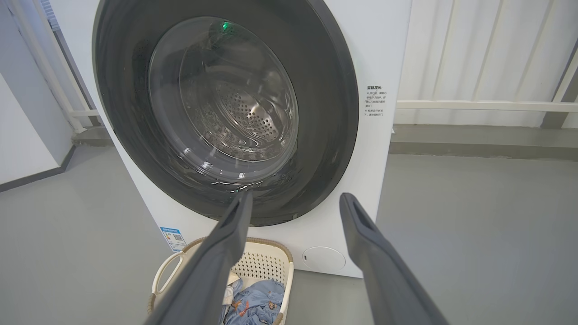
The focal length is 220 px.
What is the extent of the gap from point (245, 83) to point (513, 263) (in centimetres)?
82.0

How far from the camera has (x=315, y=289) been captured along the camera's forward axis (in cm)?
57.1

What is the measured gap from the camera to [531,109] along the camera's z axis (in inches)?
39.92

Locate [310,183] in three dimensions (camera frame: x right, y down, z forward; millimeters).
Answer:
(42, 39, 397)

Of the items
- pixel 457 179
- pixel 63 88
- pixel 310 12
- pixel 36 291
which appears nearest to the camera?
pixel 310 12

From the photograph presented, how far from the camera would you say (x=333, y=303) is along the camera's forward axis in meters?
0.54

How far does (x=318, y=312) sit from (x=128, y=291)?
0.50 m

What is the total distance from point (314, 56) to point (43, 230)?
1152 millimetres

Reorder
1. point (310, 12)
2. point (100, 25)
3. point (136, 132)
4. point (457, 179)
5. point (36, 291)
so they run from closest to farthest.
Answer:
1. point (310, 12)
2. point (100, 25)
3. point (136, 132)
4. point (36, 291)
5. point (457, 179)

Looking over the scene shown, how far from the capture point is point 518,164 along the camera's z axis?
38.54 inches

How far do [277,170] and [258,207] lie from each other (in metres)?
0.09

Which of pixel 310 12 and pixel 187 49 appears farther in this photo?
pixel 187 49

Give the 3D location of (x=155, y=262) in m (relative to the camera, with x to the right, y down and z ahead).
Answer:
(-0.396, 0.305, 0.677)

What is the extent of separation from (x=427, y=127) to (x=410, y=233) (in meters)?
0.74

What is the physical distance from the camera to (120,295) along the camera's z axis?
0.59m

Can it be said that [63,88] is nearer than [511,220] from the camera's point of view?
No

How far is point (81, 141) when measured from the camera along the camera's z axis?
142.0 centimetres

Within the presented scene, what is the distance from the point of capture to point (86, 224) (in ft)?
2.75

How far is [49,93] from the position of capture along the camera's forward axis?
1170mm

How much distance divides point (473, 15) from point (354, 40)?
39.66 inches

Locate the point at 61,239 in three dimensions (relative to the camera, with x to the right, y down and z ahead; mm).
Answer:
(-801, 280, 775)

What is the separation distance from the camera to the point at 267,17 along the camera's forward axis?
29.1 centimetres

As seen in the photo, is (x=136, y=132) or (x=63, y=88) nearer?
(x=136, y=132)
